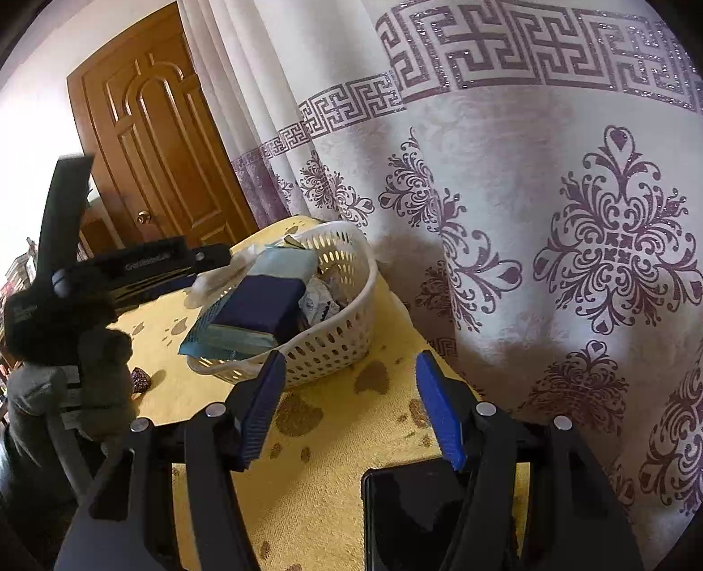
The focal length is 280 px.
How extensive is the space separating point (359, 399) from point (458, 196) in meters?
0.15

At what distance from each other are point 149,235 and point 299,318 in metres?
1.46

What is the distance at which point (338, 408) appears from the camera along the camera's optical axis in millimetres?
186

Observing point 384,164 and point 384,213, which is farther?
point 384,213

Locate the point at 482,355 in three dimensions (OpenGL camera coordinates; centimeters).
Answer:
(9.3, -4.9, -17.5)

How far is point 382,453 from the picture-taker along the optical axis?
143 millimetres

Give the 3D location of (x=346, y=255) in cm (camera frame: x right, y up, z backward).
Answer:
(-0.5, 3.0, -28.0)

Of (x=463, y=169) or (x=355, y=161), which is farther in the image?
(x=355, y=161)

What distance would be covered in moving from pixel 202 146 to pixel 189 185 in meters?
0.21

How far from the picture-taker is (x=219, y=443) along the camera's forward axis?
0.213 ft

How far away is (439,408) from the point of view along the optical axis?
0.269ft

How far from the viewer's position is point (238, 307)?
0.605 feet

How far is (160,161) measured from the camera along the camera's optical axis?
1.04 meters

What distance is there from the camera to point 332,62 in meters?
0.22

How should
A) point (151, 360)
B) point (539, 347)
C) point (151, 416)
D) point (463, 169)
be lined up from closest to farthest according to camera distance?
1. point (463, 169)
2. point (539, 347)
3. point (151, 416)
4. point (151, 360)

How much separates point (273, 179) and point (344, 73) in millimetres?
792

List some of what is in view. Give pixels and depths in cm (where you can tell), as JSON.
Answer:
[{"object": "basket", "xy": [334, 347], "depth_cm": 17.7}, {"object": "black phone", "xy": [414, 522]}, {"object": "clear snack", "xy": [217, 276]}]

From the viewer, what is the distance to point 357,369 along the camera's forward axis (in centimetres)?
20.6
